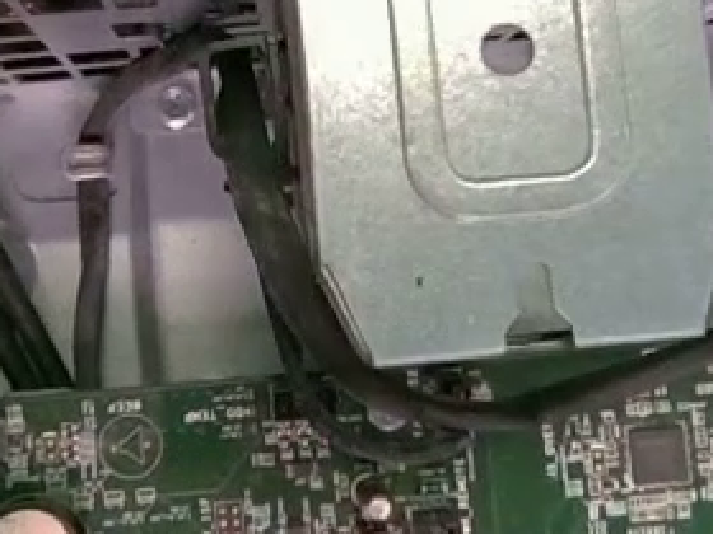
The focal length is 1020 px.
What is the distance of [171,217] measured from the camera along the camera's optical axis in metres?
0.211

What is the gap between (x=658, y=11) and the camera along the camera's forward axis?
12.3 centimetres

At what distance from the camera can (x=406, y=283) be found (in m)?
0.119

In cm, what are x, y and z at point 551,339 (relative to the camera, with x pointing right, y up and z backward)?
(2.2, -0.8, -12.2)

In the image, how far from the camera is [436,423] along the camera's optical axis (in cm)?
16.1

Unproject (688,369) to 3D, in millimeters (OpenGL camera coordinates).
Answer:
(62, -19, -200)

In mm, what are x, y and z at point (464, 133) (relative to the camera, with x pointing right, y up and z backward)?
(13, 16, -120)

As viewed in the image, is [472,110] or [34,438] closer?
[472,110]

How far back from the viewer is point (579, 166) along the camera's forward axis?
0.398 feet

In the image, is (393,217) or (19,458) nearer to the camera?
(393,217)

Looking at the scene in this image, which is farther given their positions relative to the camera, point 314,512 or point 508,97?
point 314,512

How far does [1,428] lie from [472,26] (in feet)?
0.413

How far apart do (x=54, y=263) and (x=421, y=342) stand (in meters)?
0.116

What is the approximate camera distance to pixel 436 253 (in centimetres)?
12.0

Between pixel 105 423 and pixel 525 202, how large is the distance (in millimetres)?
109

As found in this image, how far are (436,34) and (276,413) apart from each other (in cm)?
10.0

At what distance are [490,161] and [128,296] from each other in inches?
4.41

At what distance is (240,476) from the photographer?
0.199m

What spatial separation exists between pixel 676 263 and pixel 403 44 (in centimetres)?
4.1

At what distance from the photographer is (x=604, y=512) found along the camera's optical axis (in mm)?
207

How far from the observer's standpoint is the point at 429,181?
0.393ft
